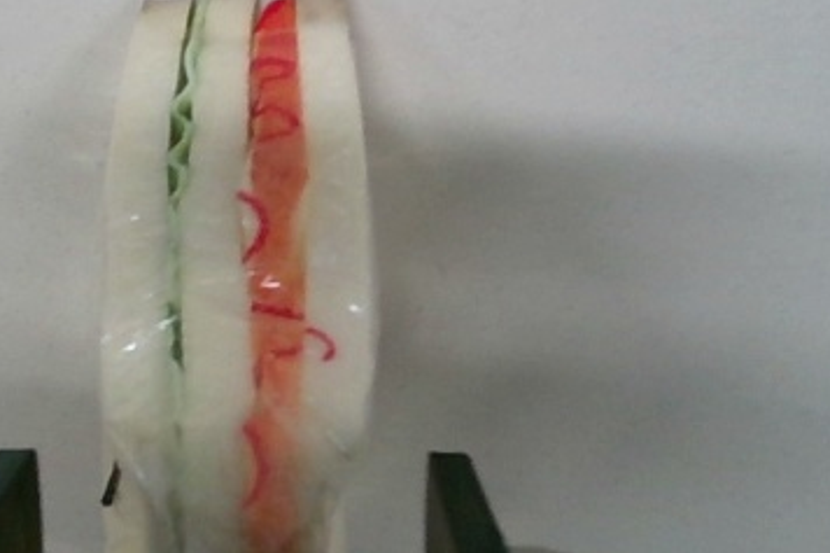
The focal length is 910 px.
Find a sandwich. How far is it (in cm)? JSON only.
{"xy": [243, 323], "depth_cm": 15.8}
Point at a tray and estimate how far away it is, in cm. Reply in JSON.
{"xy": [674, 87], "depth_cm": 21.2}
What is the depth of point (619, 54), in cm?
21.1
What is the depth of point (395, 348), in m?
0.228
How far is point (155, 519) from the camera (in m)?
0.146
